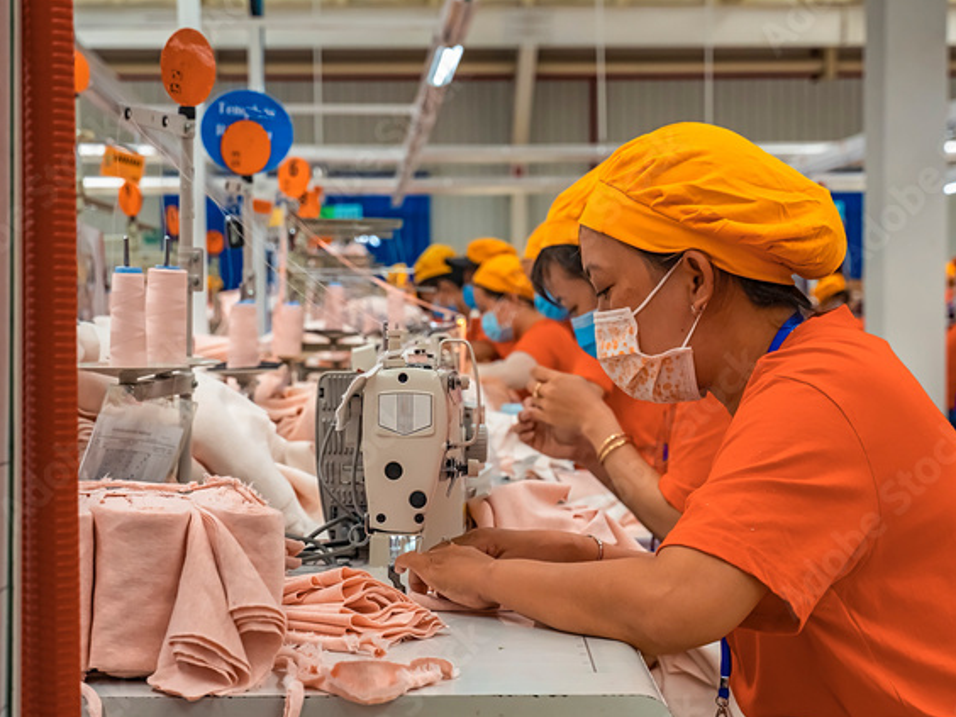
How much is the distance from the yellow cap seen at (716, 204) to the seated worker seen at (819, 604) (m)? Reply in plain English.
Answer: roughly 0.35 meters
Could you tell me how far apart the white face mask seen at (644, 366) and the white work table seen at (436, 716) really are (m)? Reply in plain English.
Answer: Approximately 0.42 meters.
